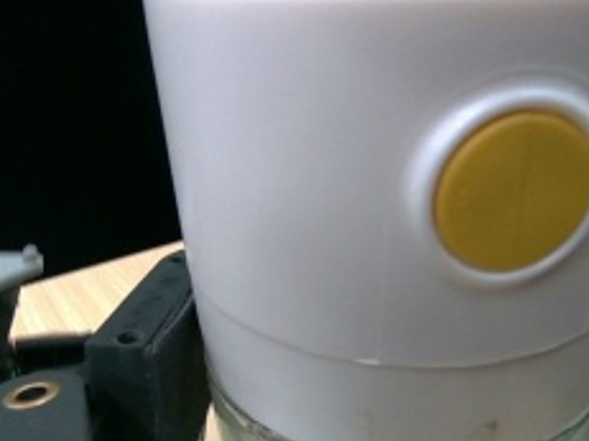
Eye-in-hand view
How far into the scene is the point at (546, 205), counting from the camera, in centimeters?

5.3 centimeters

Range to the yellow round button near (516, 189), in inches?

2.0 inches

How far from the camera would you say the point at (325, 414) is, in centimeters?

6.5 centimeters

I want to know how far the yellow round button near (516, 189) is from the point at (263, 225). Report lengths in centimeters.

2.6 centimeters

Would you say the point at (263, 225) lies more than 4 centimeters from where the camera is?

yes

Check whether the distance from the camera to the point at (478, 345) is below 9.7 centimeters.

yes

